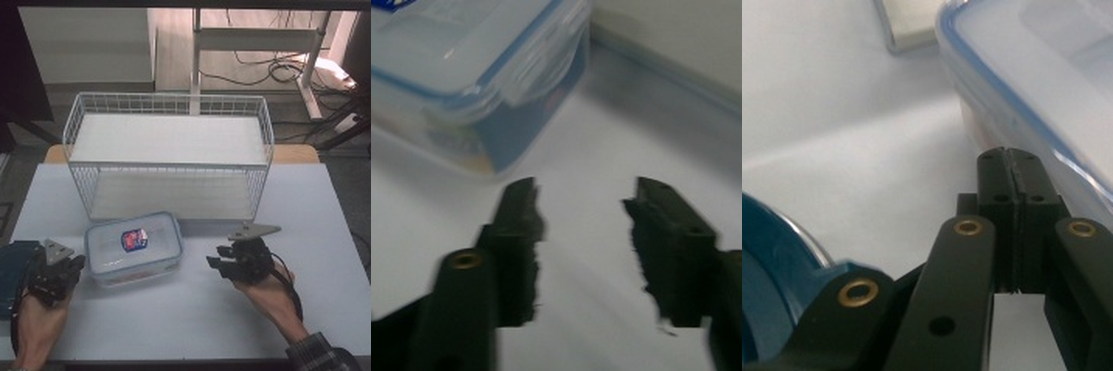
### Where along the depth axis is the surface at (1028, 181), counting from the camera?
The depth of the surface at (1028, 181) is 3.7in.

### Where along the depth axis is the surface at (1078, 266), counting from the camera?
The depth of the surface at (1078, 266) is 2.4in.

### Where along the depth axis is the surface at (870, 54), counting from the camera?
The depth of the surface at (870, 54) is 8.7in.

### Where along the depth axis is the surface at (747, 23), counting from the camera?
The depth of the surface at (747, 23) is 10.1in.

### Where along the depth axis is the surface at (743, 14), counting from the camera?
The depth of the surface at (743, 14) is 10.3in.

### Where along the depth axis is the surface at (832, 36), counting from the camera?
The depth of the surface at (832, 36) is 9.3in.

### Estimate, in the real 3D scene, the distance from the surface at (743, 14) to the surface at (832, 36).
distance from the surface at (743, 14) to the surface at (832, 36) is roughly 2.9in

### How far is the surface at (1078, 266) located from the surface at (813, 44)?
The real-world distance between the surface at (1078, 266) and the surface at (813, 44) is approximately 9.0in.

